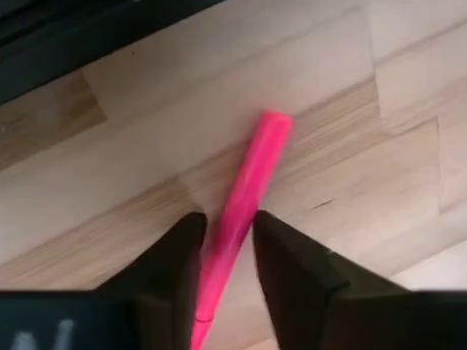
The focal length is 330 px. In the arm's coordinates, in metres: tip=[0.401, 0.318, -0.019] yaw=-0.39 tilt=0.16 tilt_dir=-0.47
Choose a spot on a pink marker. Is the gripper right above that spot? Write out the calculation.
Pink marker: at (238, 213)
Where the gripper would land: (228, 228)
Offset right in the picture ≈ -0.002 m
Offset up in the picture ≈ 0.014 m
Picture right, in the arm's axes = (cos(yaw), sin(yaw)) = (cos(-0.39), sin(-0.39)) = (0.925, -0.380)
Picture up, in the arm's axes = (-sin(yaw), cos(yaw)) = (0.380, 0.925)
Move = offset right · picture right + offset up · picture up = -0.002 · (0.925, -0.380) + 0.014 · (0.380, 0.925) = (0.003, 0.014) m
New position = tip + move = (0.401, 0.318) + (0.003, 0.014) = (0.404, 0.332) m
Length of the move = √(0.003² + 0.014²) = 0.014 m
Lined up (within 0.02 m)? 0.014 < 0.02, so yes
